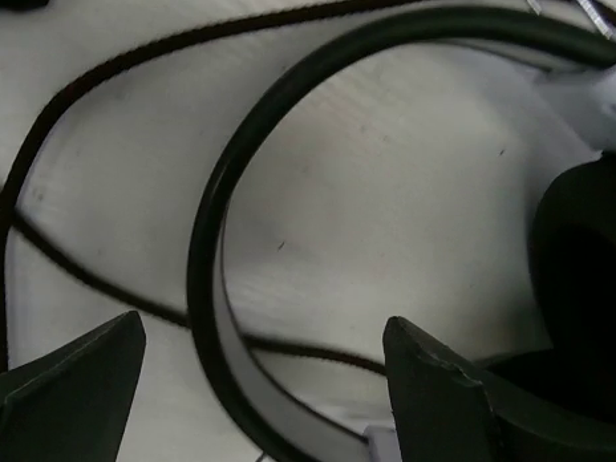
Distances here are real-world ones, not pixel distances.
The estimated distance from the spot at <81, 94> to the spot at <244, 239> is 6.4 centimetres.
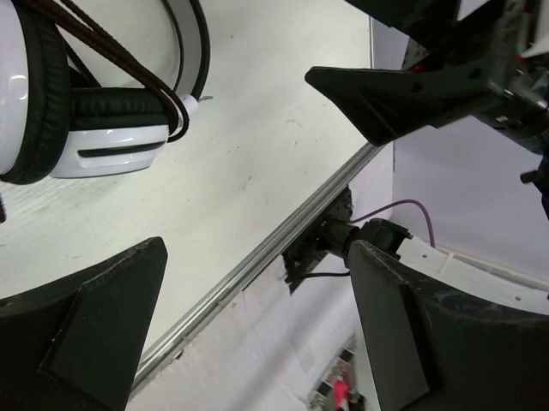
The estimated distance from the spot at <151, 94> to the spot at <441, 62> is 20.8 centimetres.
